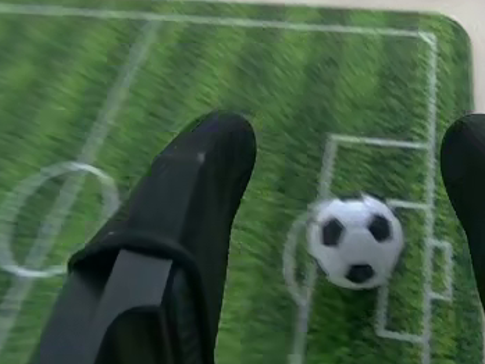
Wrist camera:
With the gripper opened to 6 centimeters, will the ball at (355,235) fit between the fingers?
Yes.
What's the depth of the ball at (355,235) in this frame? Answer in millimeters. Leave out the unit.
136
